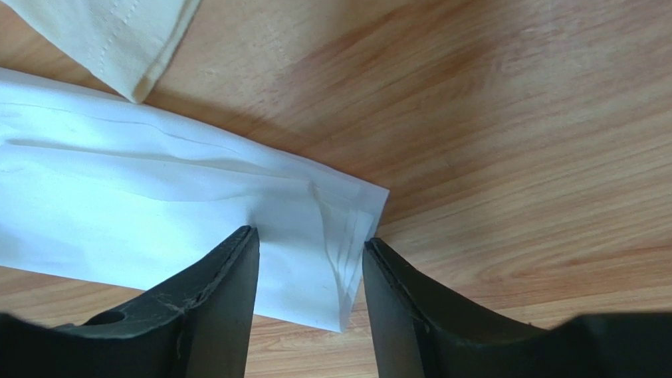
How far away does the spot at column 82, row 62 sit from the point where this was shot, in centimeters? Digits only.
12.5

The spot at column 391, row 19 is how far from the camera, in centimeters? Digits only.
10.8

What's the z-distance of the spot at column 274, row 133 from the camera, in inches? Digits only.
5.3

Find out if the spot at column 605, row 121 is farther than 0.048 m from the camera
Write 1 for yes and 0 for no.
1

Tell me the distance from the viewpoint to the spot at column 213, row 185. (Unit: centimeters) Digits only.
14.3

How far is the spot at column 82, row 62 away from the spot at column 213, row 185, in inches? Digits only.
2.1

